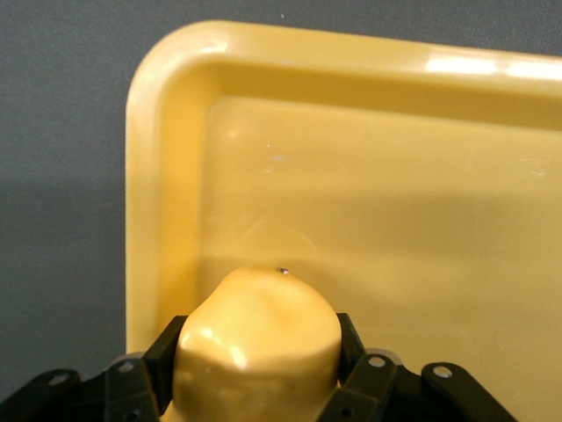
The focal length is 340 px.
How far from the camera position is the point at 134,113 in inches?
5.32

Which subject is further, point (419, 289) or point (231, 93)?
point (419, 289)

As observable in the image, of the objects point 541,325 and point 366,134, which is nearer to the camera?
point 366,134

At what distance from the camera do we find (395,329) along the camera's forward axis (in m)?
0.183

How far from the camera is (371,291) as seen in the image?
0.585ft

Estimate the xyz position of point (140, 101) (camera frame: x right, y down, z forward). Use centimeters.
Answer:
(-5.7, -4.5, 13.4)

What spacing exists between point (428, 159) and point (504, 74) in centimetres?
4.6

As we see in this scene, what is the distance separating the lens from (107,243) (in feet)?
0.581

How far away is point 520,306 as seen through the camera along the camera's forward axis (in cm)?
18.0

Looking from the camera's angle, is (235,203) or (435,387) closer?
(435,387)

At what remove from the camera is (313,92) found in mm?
149

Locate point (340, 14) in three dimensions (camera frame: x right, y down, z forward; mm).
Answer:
(26, -91, 154)

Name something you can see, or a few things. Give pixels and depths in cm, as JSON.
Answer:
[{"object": "potato", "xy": [256, 344], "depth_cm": 11.9}]

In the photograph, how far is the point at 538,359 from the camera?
187mm

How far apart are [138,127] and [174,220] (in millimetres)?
43

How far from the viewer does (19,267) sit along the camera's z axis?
18.1 cm

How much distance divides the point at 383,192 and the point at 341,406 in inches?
4.25

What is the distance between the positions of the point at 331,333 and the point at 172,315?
81mm
